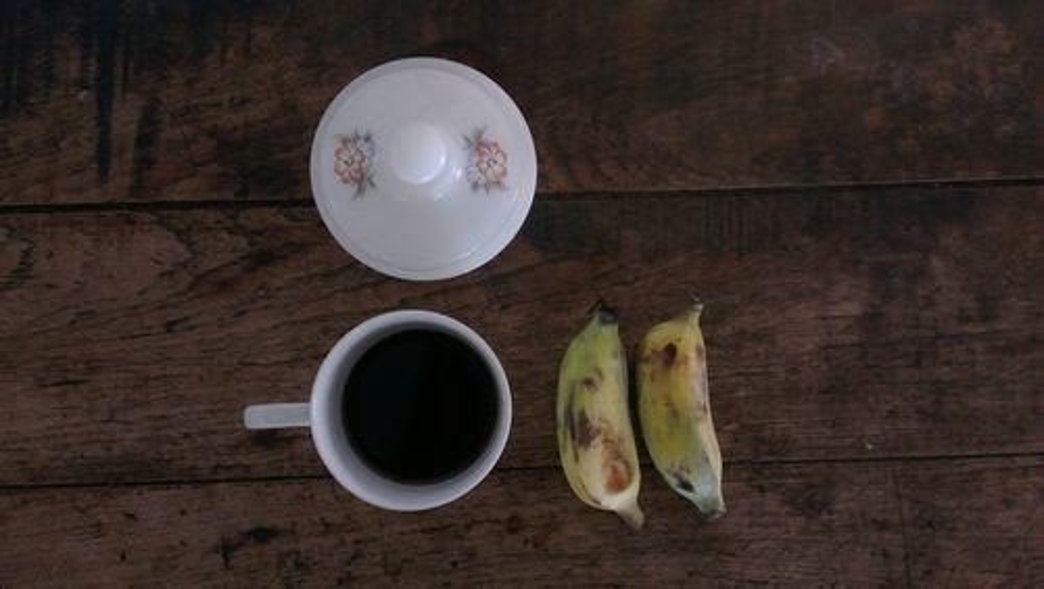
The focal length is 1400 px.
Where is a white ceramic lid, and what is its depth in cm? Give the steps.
Position in the image: (422, 168)
Opposite edges: (312, 143), (531, 195)
Size in the image = sqrt((531 - 312)^2 + (195 - 143)^2) = 225 px
True size ≈ 10.0 cm
Depth = focal length * true size / size in the image = 1400 * 10.0 / 225 = 62.2 cm
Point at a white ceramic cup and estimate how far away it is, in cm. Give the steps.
Position in the image: (335, 422)
Opposite edges: (245, 410), (510, 422)
Size in the image = sqrt((510 - 245)^2 + (422 - 410)^2) = 265 px
True size ≈ 10.5 cm
Depth = focal length * true size / size in the image = 1400 * 10.5 / 265 = 55.5 cm
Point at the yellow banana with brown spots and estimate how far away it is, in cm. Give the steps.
Position in the image: (598, 420)
Opposite edges: (596, 308), (608, 510)
Size in the image = sqrt((608 - 596)^2 + (510 - 308)^2) = 202 px
True size ≈ 8.5 cm
Depth = focal length * true size / size in the image = 1400 * 8.5 / 202 = 58.9 cm
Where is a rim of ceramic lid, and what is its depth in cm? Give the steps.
Position in the image: (422, 174)
Opposite edges: (310, 163), (535, 184)
Size in the image = sqrt((535 - 310)^2 + (184 - 163)^2) = 226 px
True size ≈ 10.0 cm
Depth = focal length * true size / size in the image = 1400 * 10.0 / 226 = 61.9 cm
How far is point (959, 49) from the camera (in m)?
0.642
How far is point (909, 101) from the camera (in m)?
0.641
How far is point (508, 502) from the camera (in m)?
0.615
